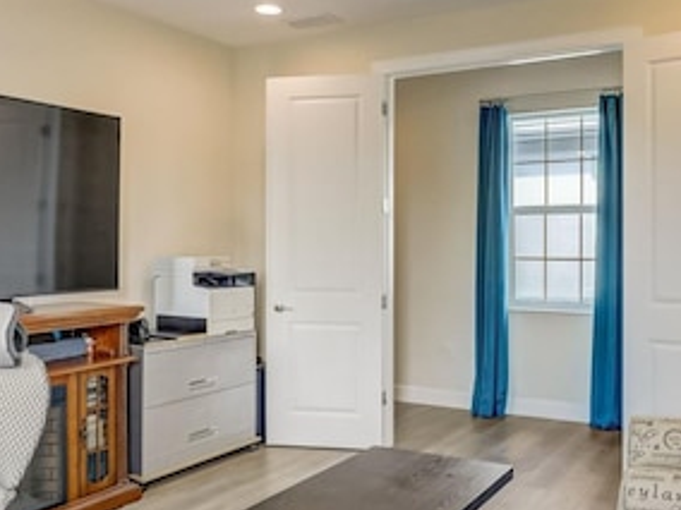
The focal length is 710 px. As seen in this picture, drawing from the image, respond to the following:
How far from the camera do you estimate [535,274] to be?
5.13 m

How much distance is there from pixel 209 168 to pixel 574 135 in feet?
8.24

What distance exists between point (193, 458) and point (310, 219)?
1500 millimetres

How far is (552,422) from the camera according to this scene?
482 centimetres

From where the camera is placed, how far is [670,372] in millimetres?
3169

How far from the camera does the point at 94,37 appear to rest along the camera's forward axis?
395cm

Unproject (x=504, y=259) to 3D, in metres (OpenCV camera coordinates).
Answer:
(1.17, 0.03, 4.96)

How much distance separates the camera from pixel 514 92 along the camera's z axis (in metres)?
4.97

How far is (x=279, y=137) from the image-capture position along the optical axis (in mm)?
4401

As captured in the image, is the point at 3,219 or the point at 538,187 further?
the point at 538,187

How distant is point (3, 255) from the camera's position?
3349 mm

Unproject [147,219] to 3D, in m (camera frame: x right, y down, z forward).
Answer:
(-1.10, -0.21, 4.27)

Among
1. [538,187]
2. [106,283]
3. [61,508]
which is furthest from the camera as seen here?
[538,187]

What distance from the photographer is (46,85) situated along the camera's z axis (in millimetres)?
3709

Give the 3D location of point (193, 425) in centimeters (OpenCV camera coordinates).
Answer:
(-77, 91, 395)

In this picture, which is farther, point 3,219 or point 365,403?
point 365,403

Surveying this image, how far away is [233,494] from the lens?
357cm

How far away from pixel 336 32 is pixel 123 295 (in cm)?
202

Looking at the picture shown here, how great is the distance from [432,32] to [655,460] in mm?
2726

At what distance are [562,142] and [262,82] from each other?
2130mm

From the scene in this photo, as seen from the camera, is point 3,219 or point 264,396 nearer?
point 3,219

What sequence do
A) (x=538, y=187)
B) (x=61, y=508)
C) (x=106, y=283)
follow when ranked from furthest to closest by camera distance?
(x=538, y=187)
(x=106, y=283)
(x=61, y=508)

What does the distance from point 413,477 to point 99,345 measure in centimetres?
185
